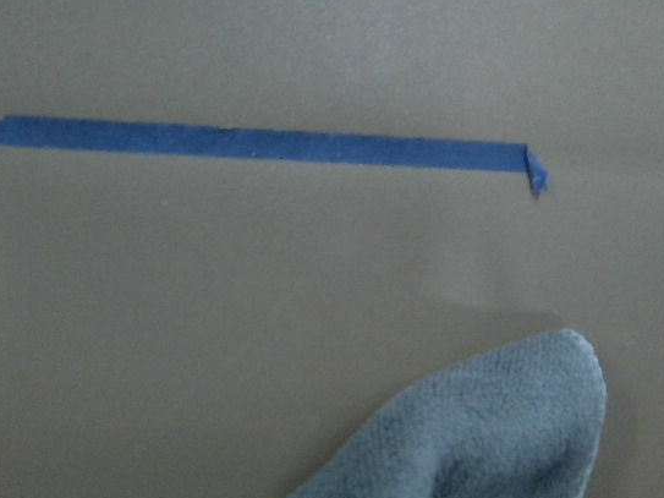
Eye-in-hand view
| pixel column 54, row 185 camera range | 0.179 m. |
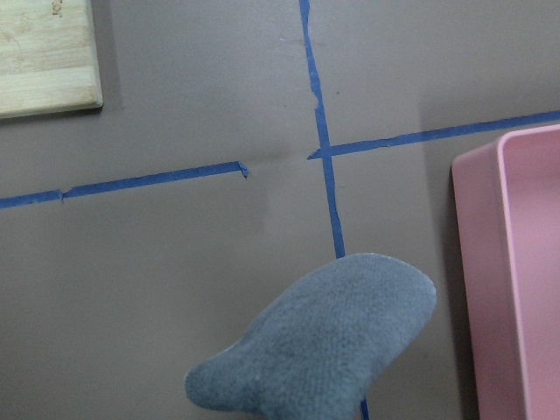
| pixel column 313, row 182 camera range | 0.414 m. |
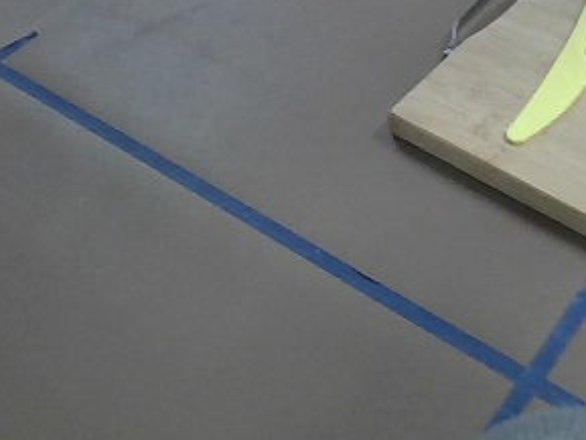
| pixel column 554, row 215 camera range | 0.478 m. |
